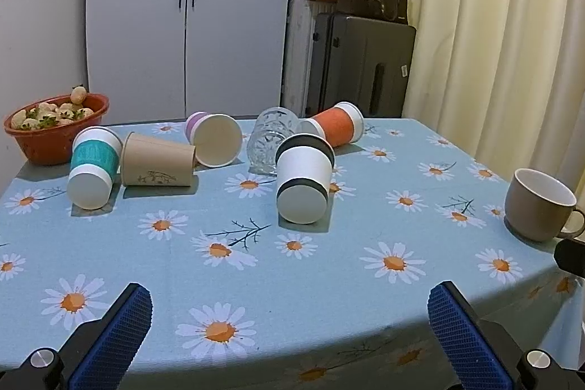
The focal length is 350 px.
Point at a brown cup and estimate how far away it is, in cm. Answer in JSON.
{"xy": [158, 166], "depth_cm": 38.9}
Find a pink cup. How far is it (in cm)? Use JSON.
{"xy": [214, 137], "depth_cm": 46.3}
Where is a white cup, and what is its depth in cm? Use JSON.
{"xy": [302, 178], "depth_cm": 35.8}
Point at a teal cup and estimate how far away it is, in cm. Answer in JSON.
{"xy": [94, 168], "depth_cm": 34.4}
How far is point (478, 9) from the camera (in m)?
0.99
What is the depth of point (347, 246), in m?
0.35
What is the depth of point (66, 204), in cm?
36.3
